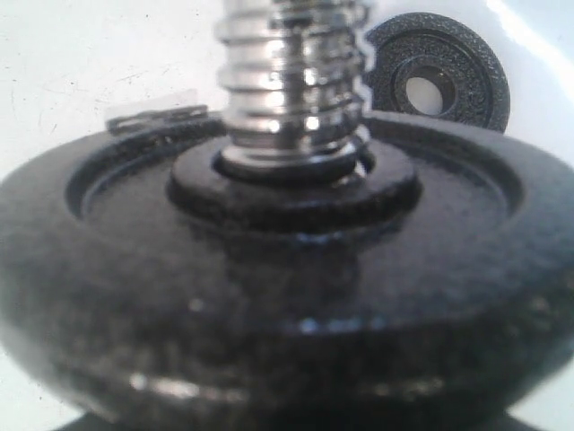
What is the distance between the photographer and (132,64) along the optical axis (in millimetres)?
252

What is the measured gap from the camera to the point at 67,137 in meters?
0.239

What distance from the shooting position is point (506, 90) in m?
0.232

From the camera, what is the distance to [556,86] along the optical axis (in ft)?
0.826

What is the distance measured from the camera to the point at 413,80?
23.2 cm

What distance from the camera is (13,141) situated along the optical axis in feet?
0.773

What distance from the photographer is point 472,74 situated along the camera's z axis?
23.1 centimetres

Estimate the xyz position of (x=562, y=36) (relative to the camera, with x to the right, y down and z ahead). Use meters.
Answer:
(0.161, -0.093, 0.259)

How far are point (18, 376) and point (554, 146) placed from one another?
296 millimetres

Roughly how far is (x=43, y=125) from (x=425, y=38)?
208mm

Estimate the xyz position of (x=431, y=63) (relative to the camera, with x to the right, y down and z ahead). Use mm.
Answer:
(76, -68, 229)

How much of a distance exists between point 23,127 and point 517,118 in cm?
26.8

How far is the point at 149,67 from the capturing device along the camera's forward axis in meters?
0.253

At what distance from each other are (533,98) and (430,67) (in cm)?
6.7

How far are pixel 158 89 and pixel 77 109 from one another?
4.5cm

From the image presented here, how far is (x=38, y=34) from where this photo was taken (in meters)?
0.251

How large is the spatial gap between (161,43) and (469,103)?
0.173 meters

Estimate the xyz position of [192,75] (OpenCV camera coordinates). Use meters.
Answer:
(-0.053, -0.069, 0.254)
